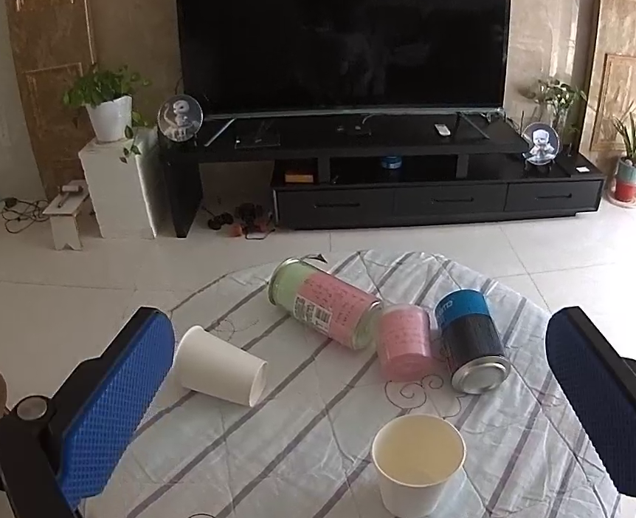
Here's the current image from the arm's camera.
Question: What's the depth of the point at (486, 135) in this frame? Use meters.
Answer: 1.863 m

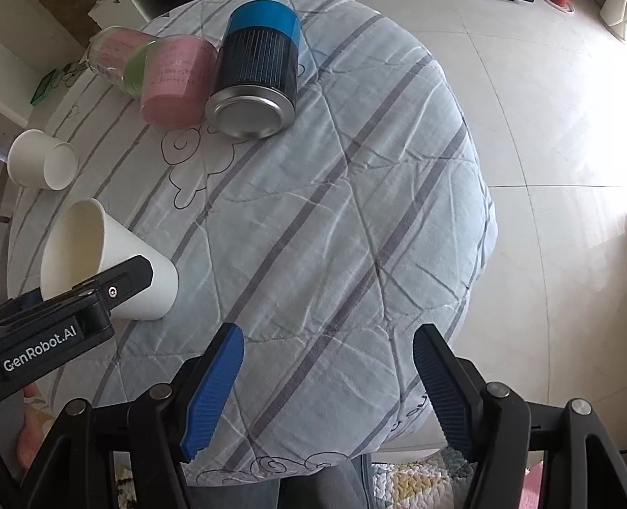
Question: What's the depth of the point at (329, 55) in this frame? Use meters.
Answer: 0.236 m

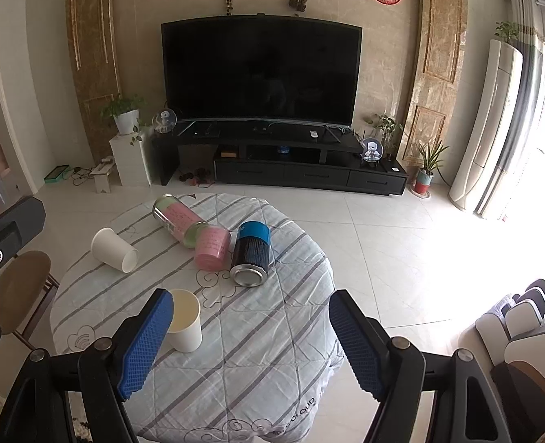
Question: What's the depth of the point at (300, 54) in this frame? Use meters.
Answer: 1.477 m

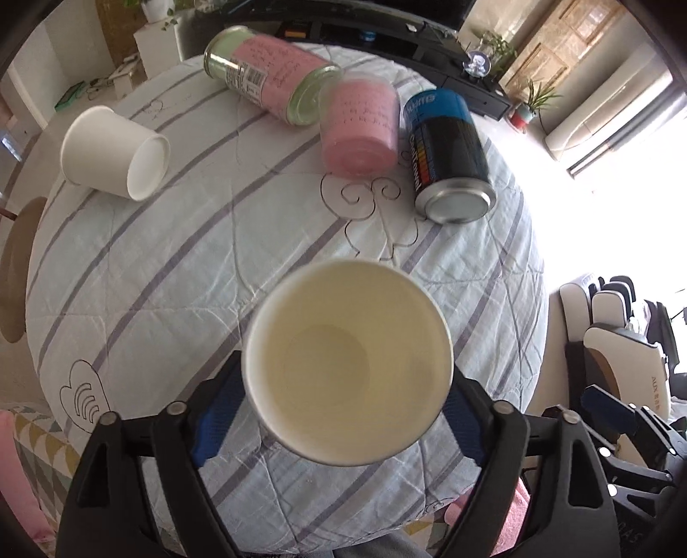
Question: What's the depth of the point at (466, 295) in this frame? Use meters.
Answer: 0.191 m

